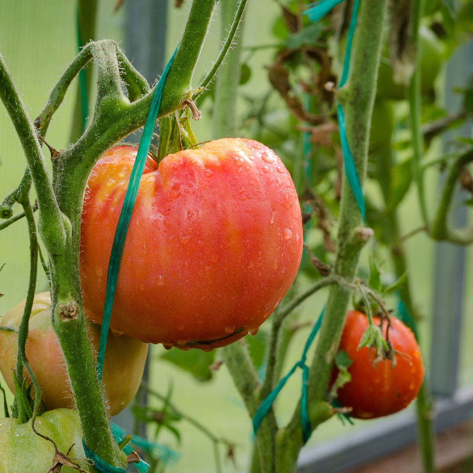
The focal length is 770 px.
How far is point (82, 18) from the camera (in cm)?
49.2
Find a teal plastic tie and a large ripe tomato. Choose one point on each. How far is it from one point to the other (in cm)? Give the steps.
Teal plastic tie: at (128, 213), depth ≈ 33.1 cm
Large ripe tomato: at (194, 242), depth ≈ 33.3 cm
Difference in the image plane ≈ 3.1 cm
Depth difference = 33.3 − 33.1 = 0.2 cm
Distance = √(difference in the image plane² + depth difference²) = √(3.1² + 0.2²) = 3.1 cm
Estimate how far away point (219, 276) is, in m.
0.34
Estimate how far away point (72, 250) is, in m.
0.33
